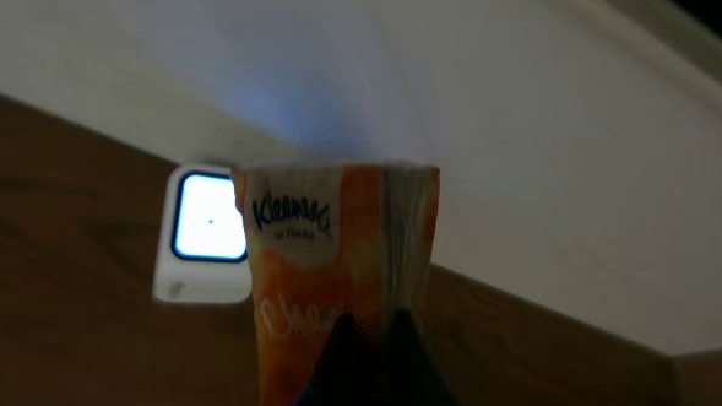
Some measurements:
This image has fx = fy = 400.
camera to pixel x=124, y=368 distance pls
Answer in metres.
around 0.354 metres
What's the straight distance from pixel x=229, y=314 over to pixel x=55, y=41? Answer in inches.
around 11.5 inches
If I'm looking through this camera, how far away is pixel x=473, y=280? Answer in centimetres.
around 58.0 centimetres
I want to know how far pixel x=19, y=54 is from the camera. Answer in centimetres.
around 35.8 centimetres
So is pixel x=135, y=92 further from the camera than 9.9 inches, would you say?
yep
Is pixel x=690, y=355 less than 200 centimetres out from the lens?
yep
